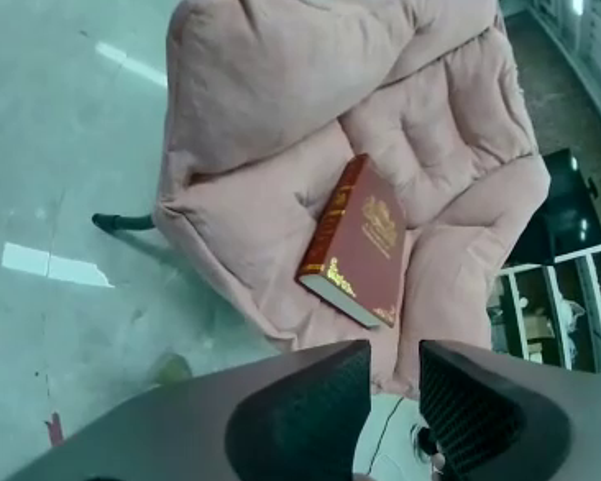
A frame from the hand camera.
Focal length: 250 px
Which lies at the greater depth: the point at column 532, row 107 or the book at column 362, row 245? Farther: the point at column 532, row 107
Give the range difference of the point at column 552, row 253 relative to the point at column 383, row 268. Roughly 73.0 cm.
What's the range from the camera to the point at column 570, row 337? Close to 139.5 cm.
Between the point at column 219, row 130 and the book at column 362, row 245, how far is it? Roughly 24.2 cm in a straight line.
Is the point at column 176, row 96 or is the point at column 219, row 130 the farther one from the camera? The point at column 219, row 130 is deeper.
